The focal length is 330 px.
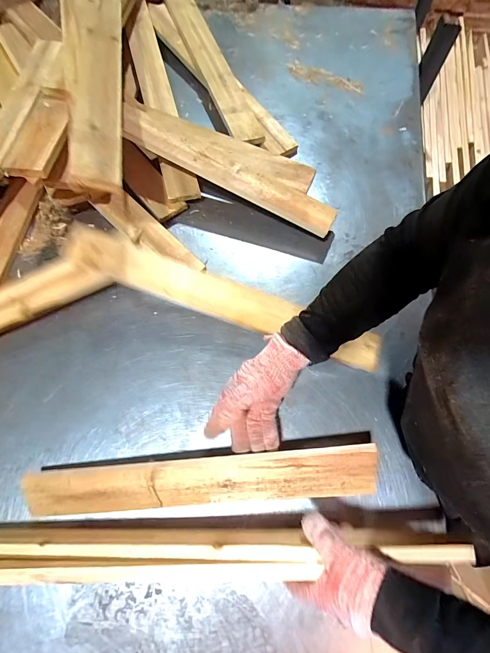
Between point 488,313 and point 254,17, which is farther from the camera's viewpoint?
point 254,17

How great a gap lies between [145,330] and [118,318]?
0.178 ft

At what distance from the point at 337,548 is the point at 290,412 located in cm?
19.3

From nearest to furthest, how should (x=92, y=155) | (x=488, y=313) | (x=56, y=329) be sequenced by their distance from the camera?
1. (x=488, y=313)
2. (x=92, y=155)
3. (x=56, y=329)

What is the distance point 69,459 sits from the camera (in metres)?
0.482

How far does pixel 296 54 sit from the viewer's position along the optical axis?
74.5 cm

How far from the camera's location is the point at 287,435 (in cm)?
48.9

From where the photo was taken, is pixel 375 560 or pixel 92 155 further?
pixel 92 155

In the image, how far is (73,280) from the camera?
510mm

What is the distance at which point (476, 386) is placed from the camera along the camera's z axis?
0.194m

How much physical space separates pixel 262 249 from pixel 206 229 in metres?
0.114

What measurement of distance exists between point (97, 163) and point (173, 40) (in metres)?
0.520

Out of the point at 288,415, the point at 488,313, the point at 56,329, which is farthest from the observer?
the point at 56,329

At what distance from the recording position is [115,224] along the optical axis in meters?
0.586

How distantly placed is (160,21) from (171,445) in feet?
2.915

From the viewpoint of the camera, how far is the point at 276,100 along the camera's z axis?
2.324ft

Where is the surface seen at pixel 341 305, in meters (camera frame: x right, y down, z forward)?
(0.111, -0.024, 0.381)

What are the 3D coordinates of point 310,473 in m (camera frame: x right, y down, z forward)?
(0.081, 0.181, 0.407)

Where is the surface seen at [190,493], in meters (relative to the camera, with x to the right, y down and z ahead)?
(-0.070, 0.213, 0.421)

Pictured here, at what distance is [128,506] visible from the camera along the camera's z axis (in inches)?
16.83

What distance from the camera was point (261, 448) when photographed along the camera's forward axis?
0.433 metres

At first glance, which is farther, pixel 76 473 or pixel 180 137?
pixel 180 137

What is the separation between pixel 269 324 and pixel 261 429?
153 mm
